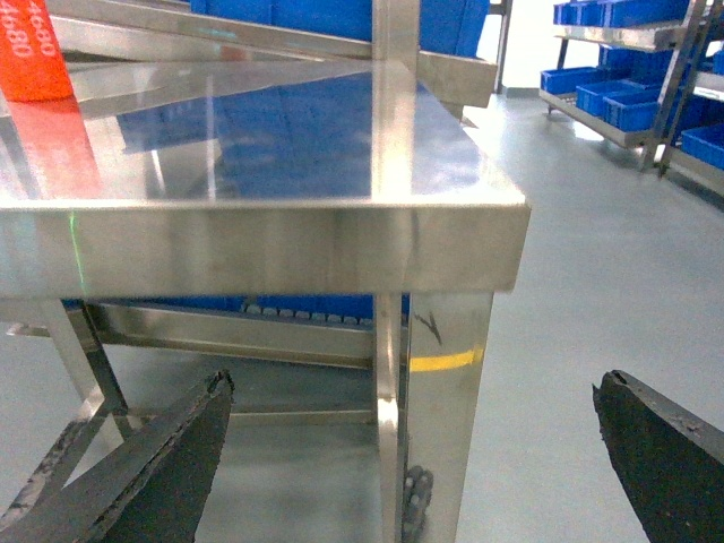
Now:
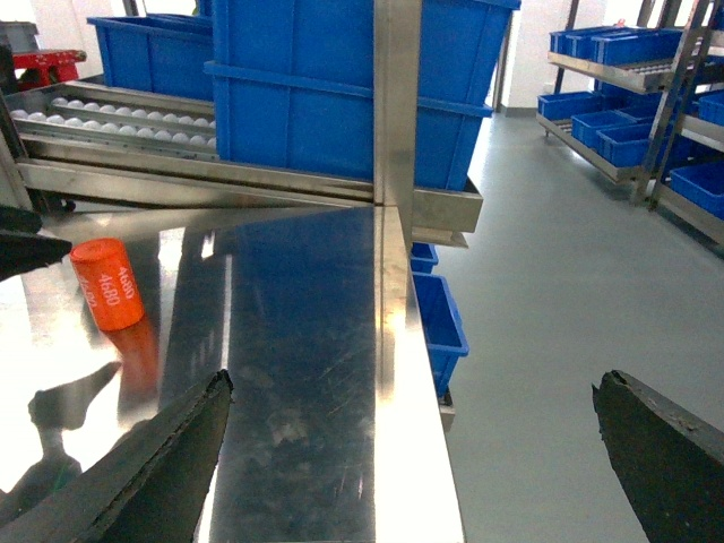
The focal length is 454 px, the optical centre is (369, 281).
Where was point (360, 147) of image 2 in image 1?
[356, 0]
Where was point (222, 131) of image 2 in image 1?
out of view
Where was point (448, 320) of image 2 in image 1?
hidden
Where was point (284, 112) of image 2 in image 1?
out of view
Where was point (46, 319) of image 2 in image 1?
out of view
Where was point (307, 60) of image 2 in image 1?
out of view
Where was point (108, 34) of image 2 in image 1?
out of view
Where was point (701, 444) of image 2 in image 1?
on the gripper
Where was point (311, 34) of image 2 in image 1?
out of view
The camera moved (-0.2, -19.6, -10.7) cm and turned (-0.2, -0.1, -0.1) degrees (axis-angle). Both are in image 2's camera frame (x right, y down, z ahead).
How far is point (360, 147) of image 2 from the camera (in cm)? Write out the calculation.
Same point in image 1: (356, 0)
Lens distortion: small
Corrected for the turn = (356, 0) rotated by (0.2, 0.1, 0.1) degrees = (357, -2)
Disparity in y = -2 - 147 = -149 px
Pixels from centre = -2 - 281 = -283 px
Depth = (focal length * move down - pixels from centre * move ahead) / disparity = (454 * (-19.6) - (-283) * (-10.7)) / (-149) = (-8898.4 - 3028.1) / (-149) = -11926.5 / (-149) = 80.0 cm
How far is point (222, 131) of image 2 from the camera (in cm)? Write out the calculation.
Same point in image 1: out of view, so can't triangulate
Estimated depth ~ 79.0 cm
